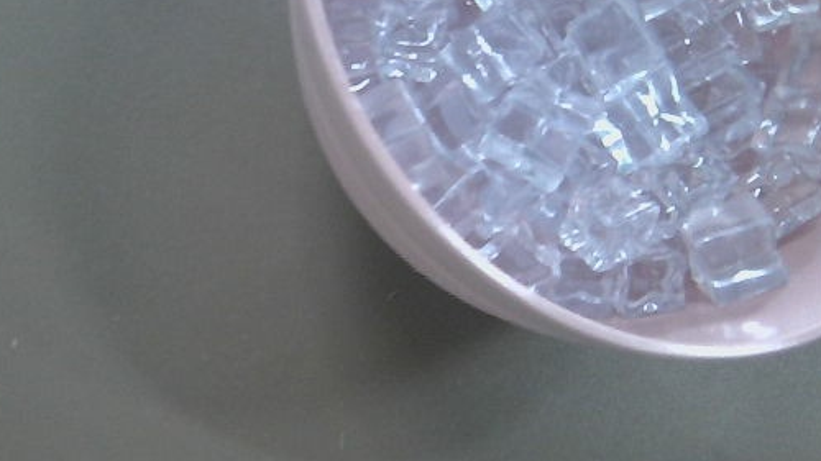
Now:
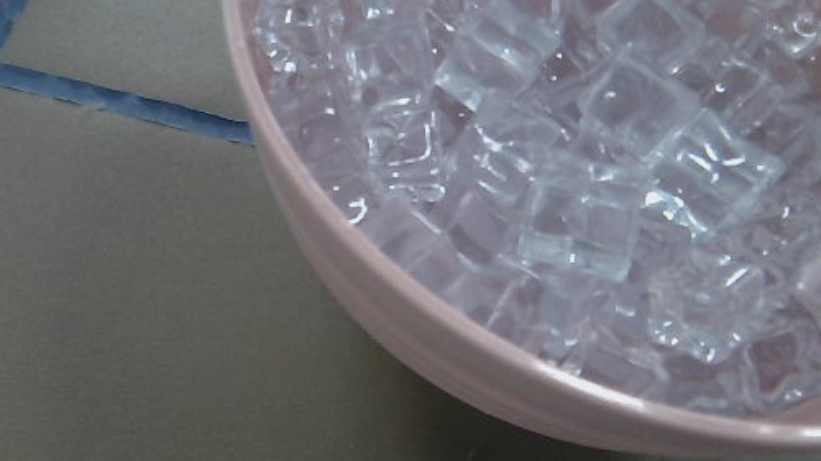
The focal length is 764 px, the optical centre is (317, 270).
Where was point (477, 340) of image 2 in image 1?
moved
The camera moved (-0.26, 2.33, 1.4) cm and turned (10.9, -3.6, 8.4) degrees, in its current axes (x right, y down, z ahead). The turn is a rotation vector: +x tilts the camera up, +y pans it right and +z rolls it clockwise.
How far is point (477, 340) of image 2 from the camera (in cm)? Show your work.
In image 1: it moved, so can't triangulate
Depth by eye: about 12.8 cm
